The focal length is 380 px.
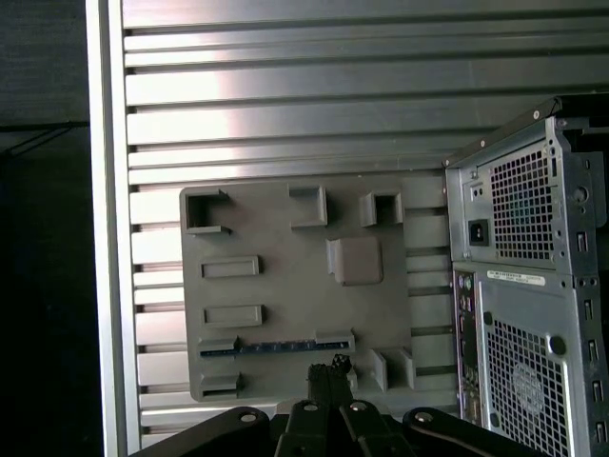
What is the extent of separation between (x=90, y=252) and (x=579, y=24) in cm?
125.1

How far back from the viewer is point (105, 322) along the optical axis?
0.37 metres

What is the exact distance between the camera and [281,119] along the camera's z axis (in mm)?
375

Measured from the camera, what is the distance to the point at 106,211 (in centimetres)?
37.0

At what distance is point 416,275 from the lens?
37.7cm

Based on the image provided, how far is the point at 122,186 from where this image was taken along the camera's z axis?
1.218ft

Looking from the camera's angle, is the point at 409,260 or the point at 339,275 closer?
the point at 339,275

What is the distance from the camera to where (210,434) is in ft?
0.32

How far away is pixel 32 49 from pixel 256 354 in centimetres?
136.1

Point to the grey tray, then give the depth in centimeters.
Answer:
(286, 287), 36.4 centimeters

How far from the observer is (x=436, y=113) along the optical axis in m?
0.38

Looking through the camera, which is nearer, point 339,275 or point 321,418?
point 321,418

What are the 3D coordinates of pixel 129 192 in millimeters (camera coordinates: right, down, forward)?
(-172, -41, 374)

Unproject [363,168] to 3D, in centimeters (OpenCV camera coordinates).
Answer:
(6.1, -6.4, 37.6)

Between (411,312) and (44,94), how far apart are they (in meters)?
1.34

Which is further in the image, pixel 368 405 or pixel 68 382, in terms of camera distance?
pixel 68 382

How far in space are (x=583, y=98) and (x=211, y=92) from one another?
0.31 m

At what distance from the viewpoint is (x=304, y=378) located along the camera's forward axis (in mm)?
363
